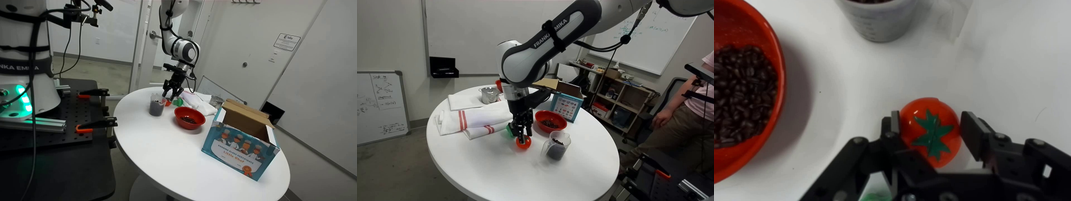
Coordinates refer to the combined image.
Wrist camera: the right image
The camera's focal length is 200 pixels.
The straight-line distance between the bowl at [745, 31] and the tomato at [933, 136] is 20.8 cm.
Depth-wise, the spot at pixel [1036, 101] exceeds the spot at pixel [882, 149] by 8.2 cm.
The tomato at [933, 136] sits 16.4 cm from the camera.
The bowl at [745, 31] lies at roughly 20.3 cm from the camera.
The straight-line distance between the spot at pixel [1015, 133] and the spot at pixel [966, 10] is 13.4 cm.
